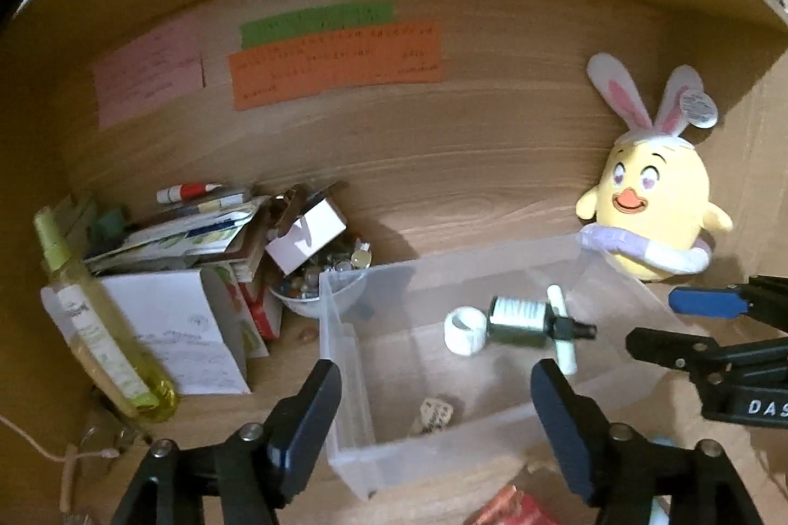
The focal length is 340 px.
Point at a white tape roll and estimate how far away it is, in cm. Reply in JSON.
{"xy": [465, 323], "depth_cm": 29.7}
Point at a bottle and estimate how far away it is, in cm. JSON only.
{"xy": [514, 321], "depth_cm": 26.4}
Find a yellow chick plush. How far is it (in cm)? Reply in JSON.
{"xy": [651, 207], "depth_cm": 29.8}
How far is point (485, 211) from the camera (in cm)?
40.0
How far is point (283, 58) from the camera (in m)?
0.24
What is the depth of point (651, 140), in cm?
29.5
